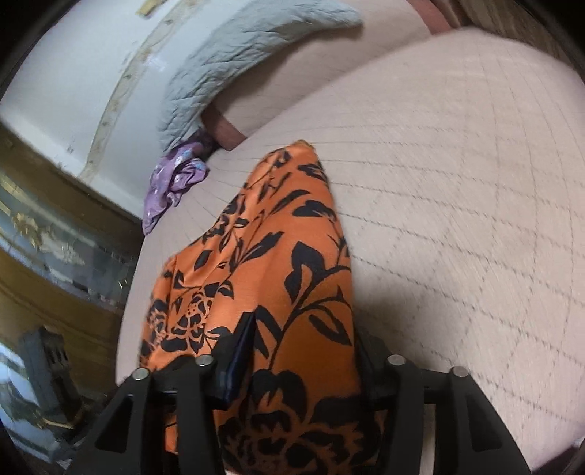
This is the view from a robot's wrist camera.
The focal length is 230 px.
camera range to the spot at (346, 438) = 3 in
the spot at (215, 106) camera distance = 19 in
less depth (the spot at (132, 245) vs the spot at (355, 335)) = The spot at (355, 335)
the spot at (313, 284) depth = 5 in
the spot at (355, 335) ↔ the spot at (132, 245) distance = 53 in
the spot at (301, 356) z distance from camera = 4 in
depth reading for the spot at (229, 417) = 4 in
